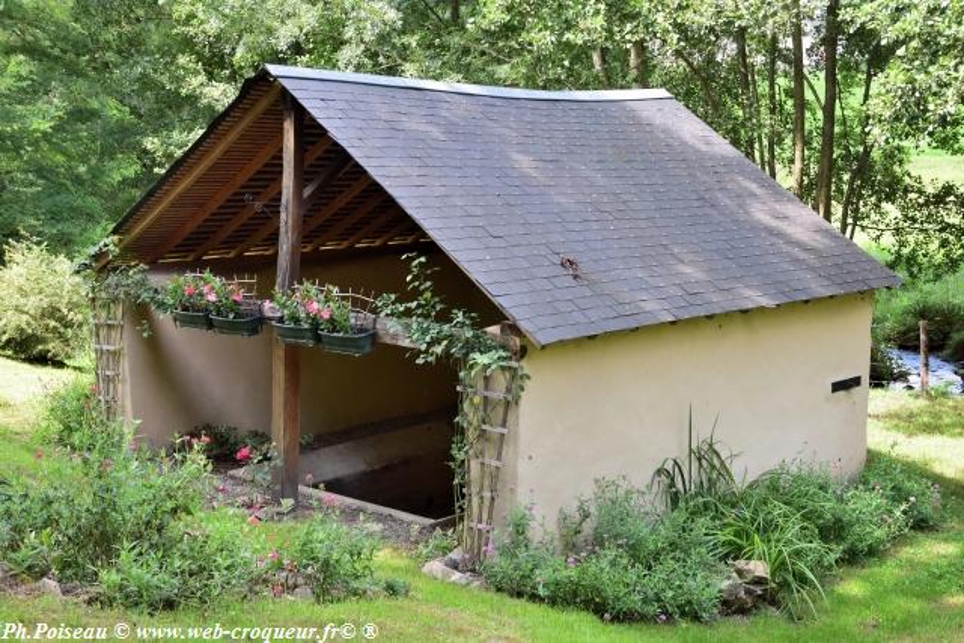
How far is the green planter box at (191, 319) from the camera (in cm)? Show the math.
Opposite edges: (172, 317), (210, 322)
True size ~ 33.8 cm
Size in the image = sqrt((210 - 172)**2 + (322 - 317)**2) = 38 px
Focal length ~ 1100 px
Distance from the camera = focal length * true size / size in the image = 1100 * 33.8 / 38 = 978.4 cm
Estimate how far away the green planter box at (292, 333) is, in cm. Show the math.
Opposite edges: (274, 331), (317, 337)
True size ~ 35.0 cm
Size in the image = sqrt((317 - 274)**2 + (337 - 331)**2) = 43 px
Distance from the camera = focal length * true size / size in the image = 1100 * 35.0 / 43 = 895.3 cm
